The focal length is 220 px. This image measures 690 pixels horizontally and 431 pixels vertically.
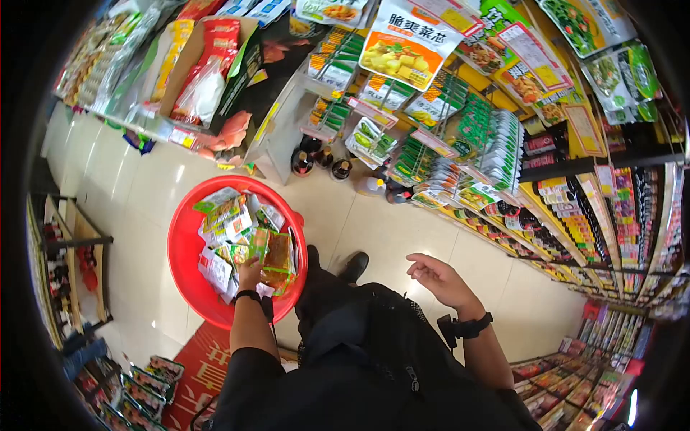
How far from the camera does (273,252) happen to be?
0.736 meters

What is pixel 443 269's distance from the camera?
1.281 feet

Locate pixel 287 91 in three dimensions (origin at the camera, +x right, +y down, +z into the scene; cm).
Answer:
(-18.0, -30.2, 44.9)

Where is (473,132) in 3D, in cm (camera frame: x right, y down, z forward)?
(28.0, -21.3, 48.0)

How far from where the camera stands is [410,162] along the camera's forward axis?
0.677 m

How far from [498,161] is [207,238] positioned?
3.194ft

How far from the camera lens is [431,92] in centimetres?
44.8

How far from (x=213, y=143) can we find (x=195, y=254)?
19.87 inches

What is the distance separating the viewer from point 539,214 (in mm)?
681

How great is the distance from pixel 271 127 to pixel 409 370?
20.65 inches

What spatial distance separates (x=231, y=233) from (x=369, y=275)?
848mm

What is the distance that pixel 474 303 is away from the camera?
0.352 meters

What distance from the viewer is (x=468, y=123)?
47.1 cm

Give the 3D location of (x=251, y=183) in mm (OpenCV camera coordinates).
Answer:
(-331, -101, 596)

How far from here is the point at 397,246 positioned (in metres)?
1.398

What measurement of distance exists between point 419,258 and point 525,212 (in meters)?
0.858

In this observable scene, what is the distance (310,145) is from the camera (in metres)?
1.149
